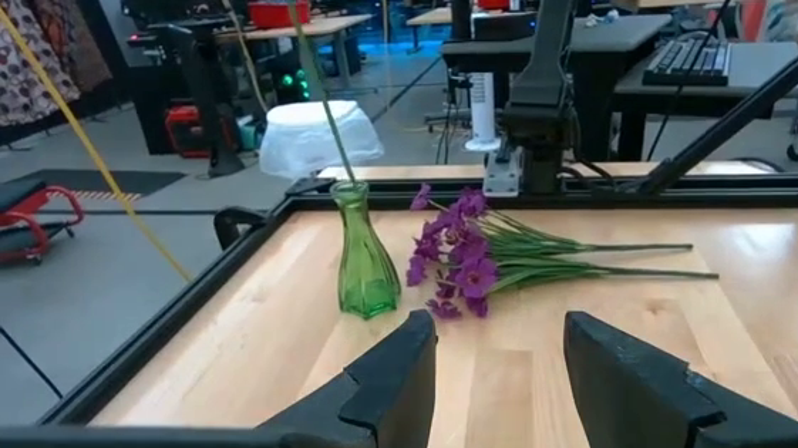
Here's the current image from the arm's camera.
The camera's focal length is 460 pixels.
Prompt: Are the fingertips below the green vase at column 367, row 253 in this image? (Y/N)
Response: Y.

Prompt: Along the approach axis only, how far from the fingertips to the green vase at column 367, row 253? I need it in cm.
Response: Roughly 32.0 cm.

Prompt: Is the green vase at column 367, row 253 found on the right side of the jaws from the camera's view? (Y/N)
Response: N

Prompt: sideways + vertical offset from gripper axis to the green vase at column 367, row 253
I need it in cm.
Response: 9.9 cm left, 8.9 cm down.

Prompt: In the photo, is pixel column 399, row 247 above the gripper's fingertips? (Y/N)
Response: Y.

